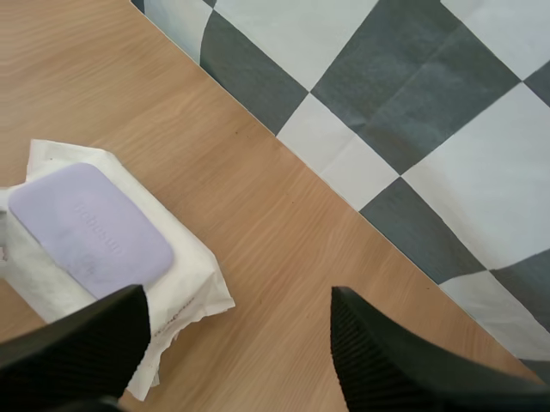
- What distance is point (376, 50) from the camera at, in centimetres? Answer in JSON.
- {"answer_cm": 35.6}
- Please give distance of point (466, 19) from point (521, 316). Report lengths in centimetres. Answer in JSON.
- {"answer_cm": 35.7}
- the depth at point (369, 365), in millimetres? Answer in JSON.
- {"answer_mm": 80}
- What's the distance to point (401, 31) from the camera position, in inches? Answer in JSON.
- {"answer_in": 13.2}
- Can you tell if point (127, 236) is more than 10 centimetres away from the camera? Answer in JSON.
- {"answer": true}
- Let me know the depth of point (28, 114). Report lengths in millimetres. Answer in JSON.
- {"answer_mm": 337}
